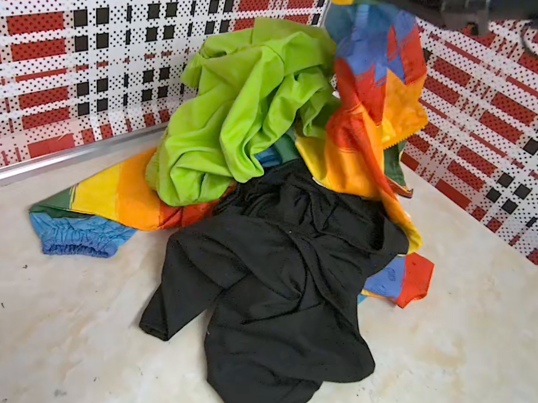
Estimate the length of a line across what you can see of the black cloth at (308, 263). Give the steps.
Real size ~ 26.3 cm
Opposite edges: (207, 374), (367, 200)
Size in the image = sqrt((367 - 207)**2 + (374 - 200)**2) = 236 px
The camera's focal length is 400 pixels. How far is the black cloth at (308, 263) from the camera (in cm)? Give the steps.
Distance from the camera = focal length * real size / size in the image = 400 * 26.3 / 236 = 44.6 cm
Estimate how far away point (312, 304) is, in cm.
43.5
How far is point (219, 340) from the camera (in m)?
0.42
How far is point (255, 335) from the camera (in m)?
0.42
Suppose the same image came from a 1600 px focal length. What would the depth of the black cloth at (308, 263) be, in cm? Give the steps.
Distance from the camera = focal length * real size / size in the image = 1600 * 26.3 / 236 = 178.3 cm
